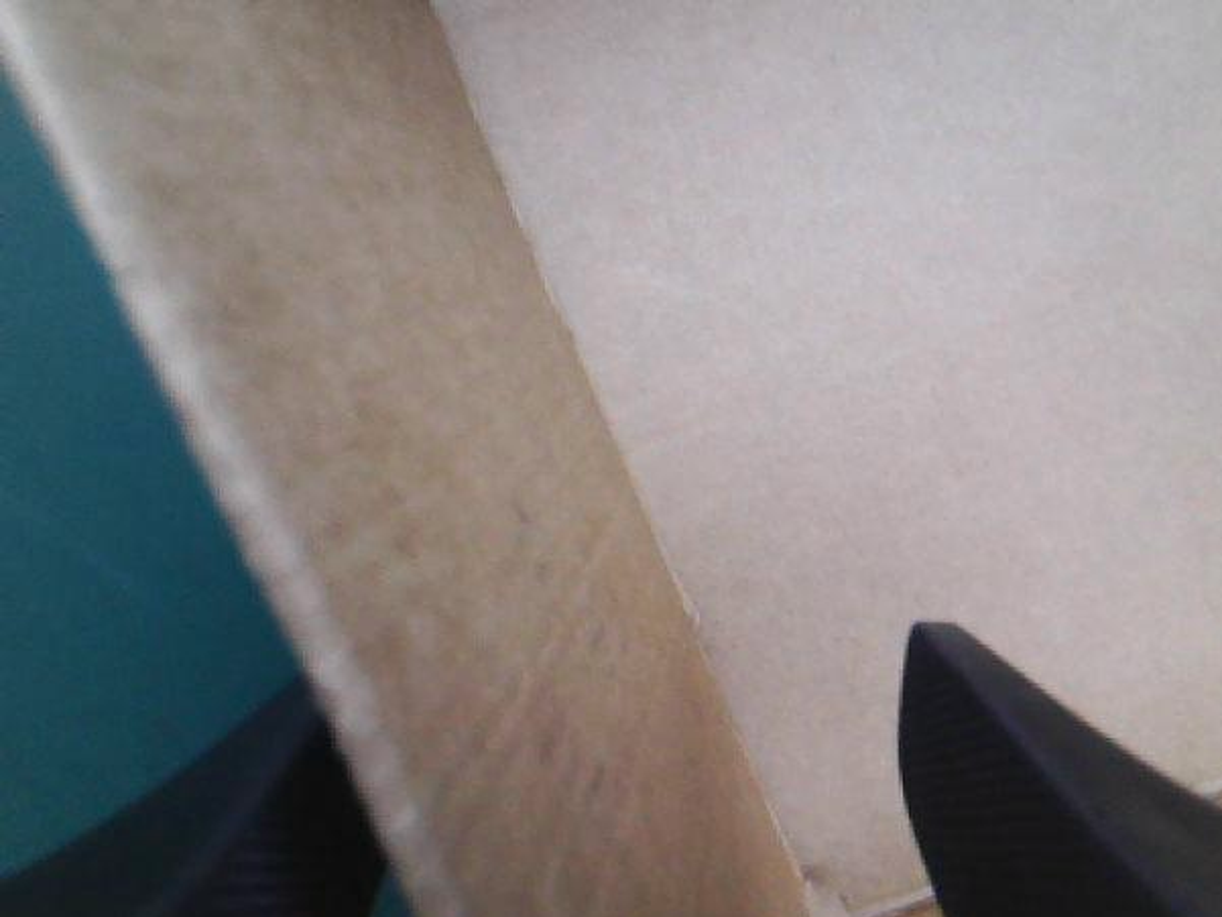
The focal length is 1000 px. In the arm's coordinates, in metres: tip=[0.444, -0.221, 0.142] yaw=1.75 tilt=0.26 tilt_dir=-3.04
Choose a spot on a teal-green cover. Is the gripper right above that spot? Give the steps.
Teal-green cover: pixel (102, 511)
Going straight down, the gripper lands at: (644, 591)
Offset right in the image: about -0.090 m
Offset up in the image: about 0.016 m
Image right, in the arm's axes = (cos(yaw), sin(yaw)) = (cos(1.75), sin(1.75)) = (-0.178, 0.984)
Image up, in the arm's axes = (-sin(yaw), cos(yaw)) = (-0.984, -0.178)
Move = offset right * image right + offset up * image up = -0.090 * (-0.178, 0.984) + 0.016 * (-0.984, -0.178) = (0.000, -0.091) m
Target = tip + move = (0.444, -0.221) + (0.000, -0.091) = (0.444, -0.312) m
Length of the move = sqrt(0.000^2 + (-0.091)^2) = 0.091 m
Lined up (within 0.02 m)? 0.091 >= 0.02, so no
